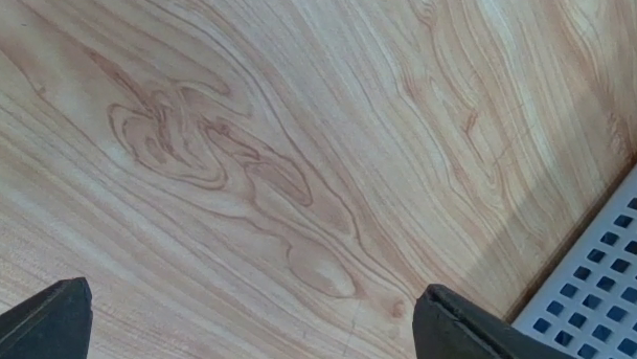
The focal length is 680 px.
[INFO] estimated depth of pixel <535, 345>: 4.1 in
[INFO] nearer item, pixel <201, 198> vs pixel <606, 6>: pixel <201, 198>
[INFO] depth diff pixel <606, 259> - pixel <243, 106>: 4.7 in
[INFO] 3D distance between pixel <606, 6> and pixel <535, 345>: 9.1 in
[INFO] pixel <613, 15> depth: 11.9 in
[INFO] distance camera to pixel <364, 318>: 11.0 in
